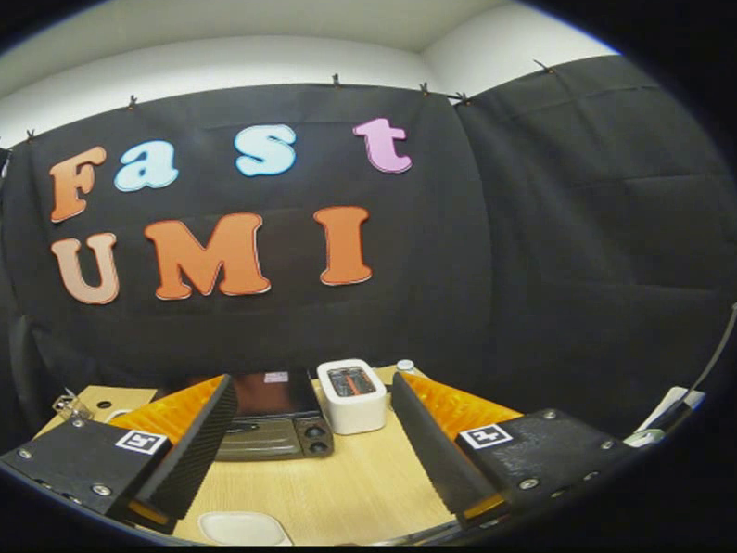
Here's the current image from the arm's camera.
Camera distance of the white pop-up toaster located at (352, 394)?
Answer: 0.502 m from the camera.
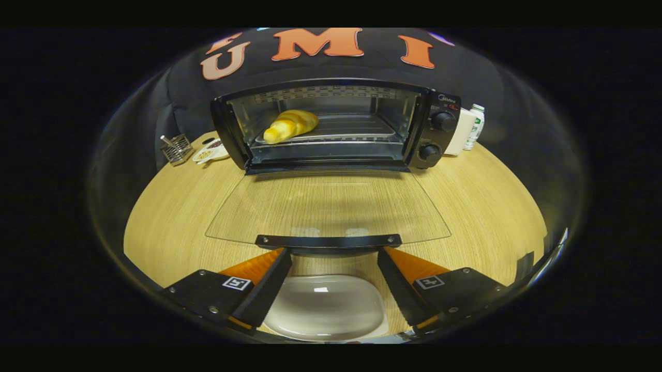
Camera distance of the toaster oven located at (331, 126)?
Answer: 0.324 m from the camera.
